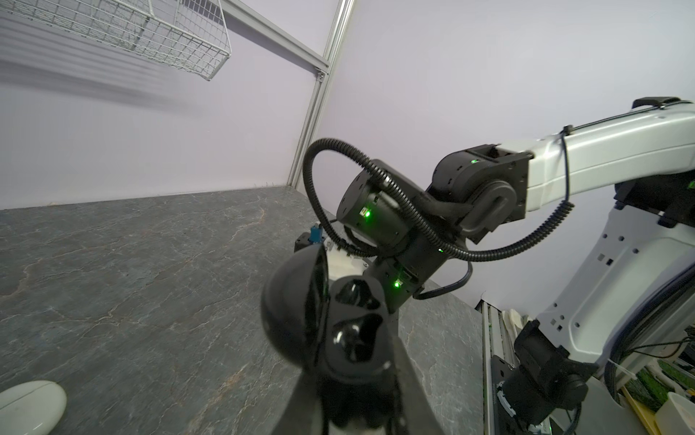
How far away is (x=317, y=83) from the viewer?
2.640 feet

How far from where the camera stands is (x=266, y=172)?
31.50 inches

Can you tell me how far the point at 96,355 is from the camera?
251 millimetres

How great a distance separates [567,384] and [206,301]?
52.2 cm

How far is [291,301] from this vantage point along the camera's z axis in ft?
0.214

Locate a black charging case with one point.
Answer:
(349, 327)

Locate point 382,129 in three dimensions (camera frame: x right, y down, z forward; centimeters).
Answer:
(9.5, -24.6, 75.9)

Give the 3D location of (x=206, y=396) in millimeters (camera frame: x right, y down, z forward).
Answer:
(-154, 180, 258)

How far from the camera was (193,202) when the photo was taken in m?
0.551

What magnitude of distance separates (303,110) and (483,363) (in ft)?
2.655

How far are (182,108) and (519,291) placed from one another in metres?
0.925

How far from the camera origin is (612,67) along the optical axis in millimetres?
518

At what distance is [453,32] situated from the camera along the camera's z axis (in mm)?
638

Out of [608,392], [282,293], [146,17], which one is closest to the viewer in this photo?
[282,293]

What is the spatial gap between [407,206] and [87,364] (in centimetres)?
34.5

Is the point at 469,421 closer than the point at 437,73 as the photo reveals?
Yes

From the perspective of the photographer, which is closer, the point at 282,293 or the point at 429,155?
the point at 282,293

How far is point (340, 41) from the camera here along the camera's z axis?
0.761m
